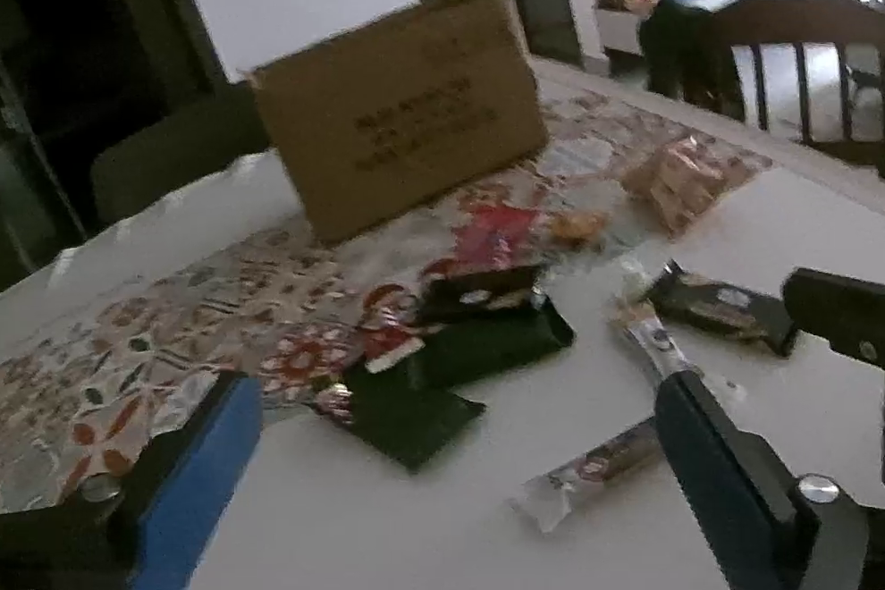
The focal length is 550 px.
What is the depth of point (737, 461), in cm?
7.5
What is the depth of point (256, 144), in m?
0.827
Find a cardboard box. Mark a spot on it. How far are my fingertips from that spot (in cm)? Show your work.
Where the fingertips would meet: pixel (456, 371), depth ≈ 13.1 cm
Cardboard box: pixel (416, 102), depth ≈ 44.6 cm
Forward = object depth − fingertip depth = 44.6 − 13.1 = 31.5 cm
Right of the fingertips ≈ -3.4 cm
Down from the fingertips ≈ -13.9 cm
Straight-line distance = √(forward² + right² + down²) = √(31.5² + (-3.4)² + (-13.9)²) = 34.6 cm
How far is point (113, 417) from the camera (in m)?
0.352
